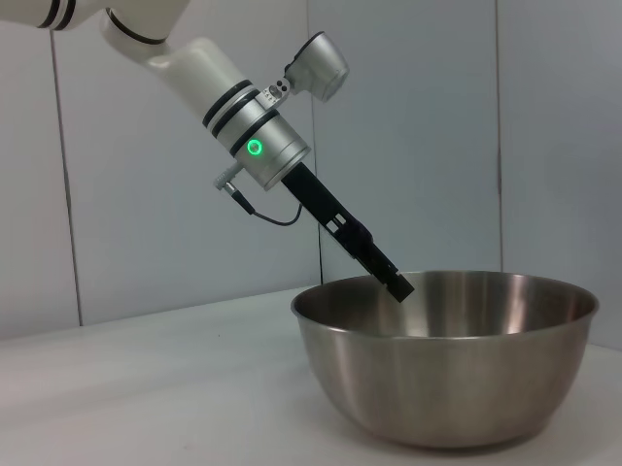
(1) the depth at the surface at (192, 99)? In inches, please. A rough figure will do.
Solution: Around 19 inches.
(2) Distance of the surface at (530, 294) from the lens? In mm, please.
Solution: Depth: 469 millimeters.
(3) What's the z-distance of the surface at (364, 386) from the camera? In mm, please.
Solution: 373 millimeters.
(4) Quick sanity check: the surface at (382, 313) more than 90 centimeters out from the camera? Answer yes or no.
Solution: no
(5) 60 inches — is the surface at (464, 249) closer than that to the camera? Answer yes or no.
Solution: yes
